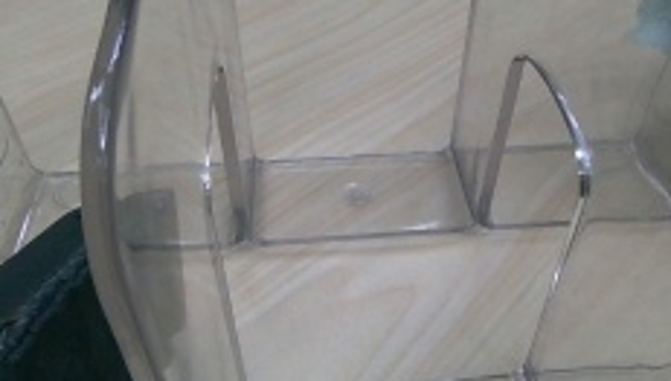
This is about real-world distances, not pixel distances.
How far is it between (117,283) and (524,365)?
0.147 meters

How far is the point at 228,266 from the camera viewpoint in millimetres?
215

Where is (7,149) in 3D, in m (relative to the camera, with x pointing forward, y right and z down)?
(0.259, -0.129, -0.016)

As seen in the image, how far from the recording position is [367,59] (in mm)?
301

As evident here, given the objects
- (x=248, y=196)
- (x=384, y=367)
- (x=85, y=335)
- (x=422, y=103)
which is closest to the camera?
(x=85, y=335)

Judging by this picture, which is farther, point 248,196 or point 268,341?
point 248,196

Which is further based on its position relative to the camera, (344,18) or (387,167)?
(344,18)

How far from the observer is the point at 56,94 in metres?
0.286

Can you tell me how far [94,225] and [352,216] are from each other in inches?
6.50

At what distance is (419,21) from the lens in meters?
0.325

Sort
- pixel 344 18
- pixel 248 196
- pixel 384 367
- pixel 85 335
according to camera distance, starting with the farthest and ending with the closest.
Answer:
1. pixel 344 18
2. pixel 248 196
3. pixel 384 367
4. pixel 85 335

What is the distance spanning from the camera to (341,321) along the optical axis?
0.648ft

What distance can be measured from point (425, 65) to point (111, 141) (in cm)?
24.5

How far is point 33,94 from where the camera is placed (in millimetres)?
287

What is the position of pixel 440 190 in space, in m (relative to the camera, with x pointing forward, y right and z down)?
(0.237, 0.040, 0.000)

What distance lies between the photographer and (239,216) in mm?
225

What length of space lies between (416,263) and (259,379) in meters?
0.064

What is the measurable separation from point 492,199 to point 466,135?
1.17 inches

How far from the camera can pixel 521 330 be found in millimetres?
192

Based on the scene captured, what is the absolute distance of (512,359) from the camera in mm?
185

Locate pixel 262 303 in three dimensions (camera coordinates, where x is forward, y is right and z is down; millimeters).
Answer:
(203, -22, 36)

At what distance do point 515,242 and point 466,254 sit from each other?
0.019 m

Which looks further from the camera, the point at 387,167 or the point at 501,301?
the point at 387,167
